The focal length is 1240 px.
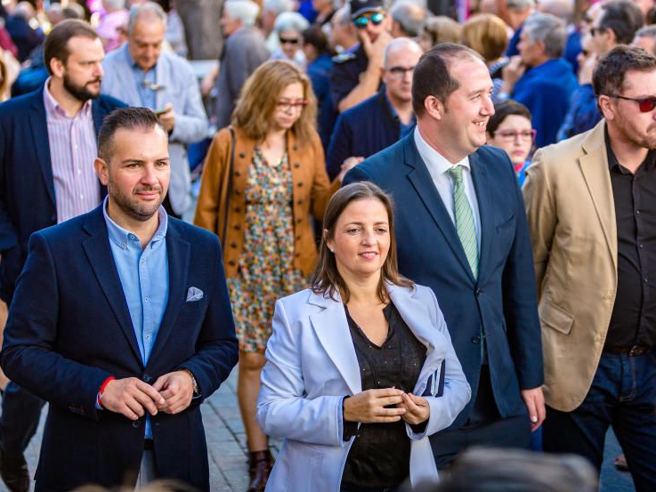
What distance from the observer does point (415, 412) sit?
159 inches

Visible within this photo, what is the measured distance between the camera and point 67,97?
6.19 metres

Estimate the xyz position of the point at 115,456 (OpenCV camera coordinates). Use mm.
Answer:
(-679, 674, 3990)

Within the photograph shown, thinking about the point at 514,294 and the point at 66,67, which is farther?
the point at 66,67

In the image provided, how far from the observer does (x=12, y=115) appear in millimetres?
6064

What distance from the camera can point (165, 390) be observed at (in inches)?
157

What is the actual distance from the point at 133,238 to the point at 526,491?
2.54 metres

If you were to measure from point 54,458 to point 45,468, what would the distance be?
58 mm

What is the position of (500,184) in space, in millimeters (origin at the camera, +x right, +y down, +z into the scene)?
(659, -234, 4714)

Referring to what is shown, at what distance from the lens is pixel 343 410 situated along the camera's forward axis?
13.1ft

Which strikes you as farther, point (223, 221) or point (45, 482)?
point (223, 221)

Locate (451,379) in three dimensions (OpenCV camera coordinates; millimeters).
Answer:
(428, 462, 4279)

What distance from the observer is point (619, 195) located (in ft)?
16.1

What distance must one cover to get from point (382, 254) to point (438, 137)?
2.16 ft

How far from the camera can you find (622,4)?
27.5ft

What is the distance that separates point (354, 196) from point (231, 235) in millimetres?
2345

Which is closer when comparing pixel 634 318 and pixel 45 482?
pixel 45 482

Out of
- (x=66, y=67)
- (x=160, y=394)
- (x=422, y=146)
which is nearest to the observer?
(x=160, y=394)

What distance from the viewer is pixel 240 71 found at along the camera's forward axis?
36.4 feet

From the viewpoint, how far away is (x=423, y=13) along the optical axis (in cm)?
1042

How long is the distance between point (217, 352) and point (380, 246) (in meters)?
0.66

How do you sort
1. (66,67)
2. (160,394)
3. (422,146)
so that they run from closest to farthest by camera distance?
(160,394) < (422,146) < (66,67)

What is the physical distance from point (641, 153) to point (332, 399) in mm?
1793
